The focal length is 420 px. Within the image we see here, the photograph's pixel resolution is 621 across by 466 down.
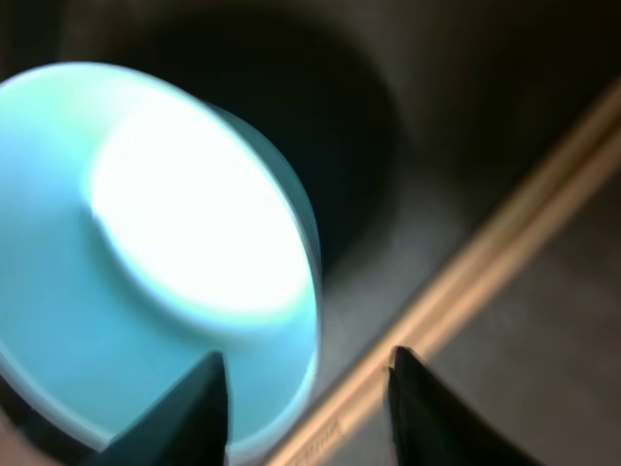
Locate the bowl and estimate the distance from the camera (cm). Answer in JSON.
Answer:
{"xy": [113, 259], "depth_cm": 16.5}

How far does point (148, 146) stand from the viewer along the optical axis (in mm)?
141

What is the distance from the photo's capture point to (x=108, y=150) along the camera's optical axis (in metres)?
0.142

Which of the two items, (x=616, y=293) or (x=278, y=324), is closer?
(x=616, y=293)

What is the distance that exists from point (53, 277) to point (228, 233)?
0.066m

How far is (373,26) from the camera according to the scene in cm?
12.0

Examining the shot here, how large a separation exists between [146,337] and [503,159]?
0.474ft

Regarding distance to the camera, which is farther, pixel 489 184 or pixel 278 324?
pixel 278 324

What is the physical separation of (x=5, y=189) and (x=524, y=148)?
0.508ft

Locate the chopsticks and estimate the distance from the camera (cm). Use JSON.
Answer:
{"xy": [512, 246], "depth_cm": 13.0}

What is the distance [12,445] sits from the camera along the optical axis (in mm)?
232

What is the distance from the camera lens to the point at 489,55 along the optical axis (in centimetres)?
11.6

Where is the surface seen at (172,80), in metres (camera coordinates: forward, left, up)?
(0.139, 0.046, 0.051)

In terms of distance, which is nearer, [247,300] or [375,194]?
[375,194]

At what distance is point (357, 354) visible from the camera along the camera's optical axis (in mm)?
157

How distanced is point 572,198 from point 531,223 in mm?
13

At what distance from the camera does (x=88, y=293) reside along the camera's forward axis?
0.160 metres

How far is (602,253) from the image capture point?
125 millimetres

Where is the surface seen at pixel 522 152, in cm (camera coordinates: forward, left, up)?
(12.2, -6.1, 2.3)
